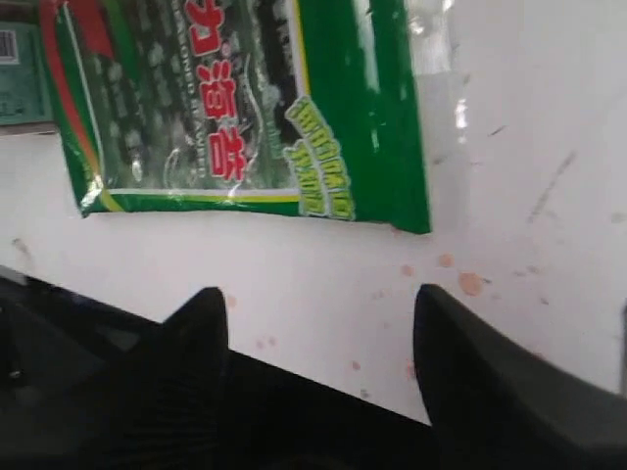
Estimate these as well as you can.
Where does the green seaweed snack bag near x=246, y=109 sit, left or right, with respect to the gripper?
left
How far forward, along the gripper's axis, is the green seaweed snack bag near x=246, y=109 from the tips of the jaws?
13.0 centimetres
